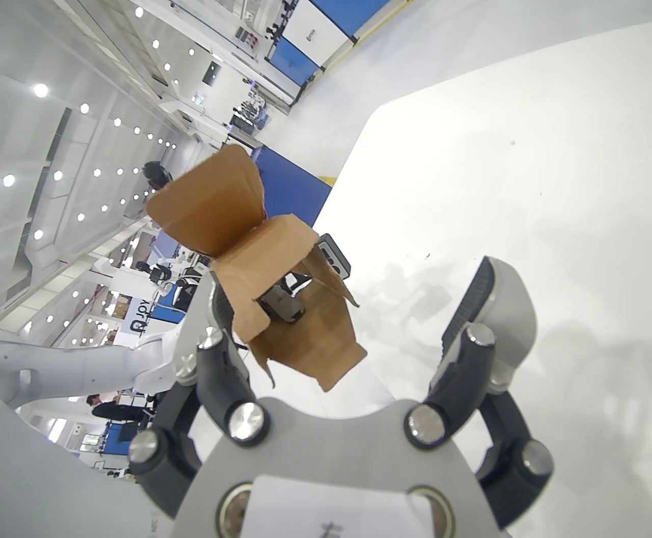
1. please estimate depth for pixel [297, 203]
1.65 m
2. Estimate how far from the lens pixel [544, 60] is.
0.36 m
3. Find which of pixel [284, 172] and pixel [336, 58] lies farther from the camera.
Pixel [336, 58]
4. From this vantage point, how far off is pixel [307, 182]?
1.64 m
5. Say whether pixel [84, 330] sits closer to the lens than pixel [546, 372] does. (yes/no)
No
